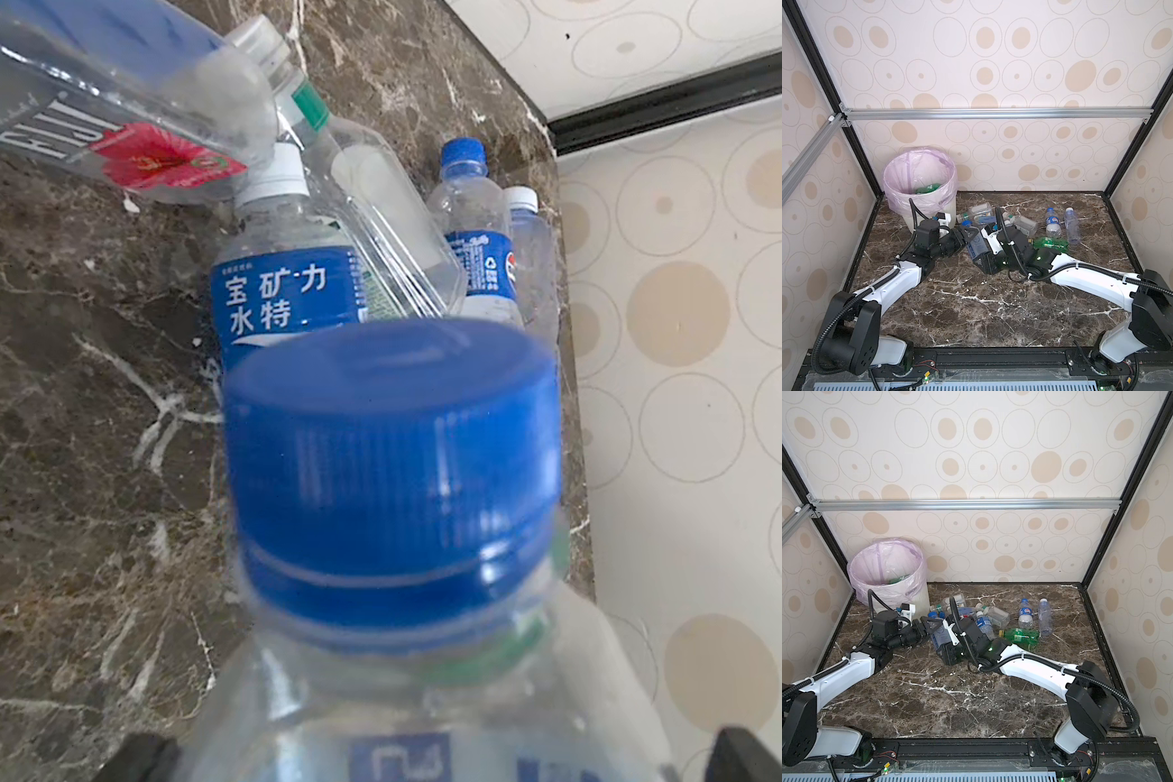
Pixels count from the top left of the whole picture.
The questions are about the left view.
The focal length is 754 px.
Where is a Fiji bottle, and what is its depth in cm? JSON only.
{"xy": [55, 64], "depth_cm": 21.3}
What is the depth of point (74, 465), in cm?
25.8
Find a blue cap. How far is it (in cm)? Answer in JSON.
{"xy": [392, 471], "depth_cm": 6.0}
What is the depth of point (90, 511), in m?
0.261
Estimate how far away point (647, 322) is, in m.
0.803
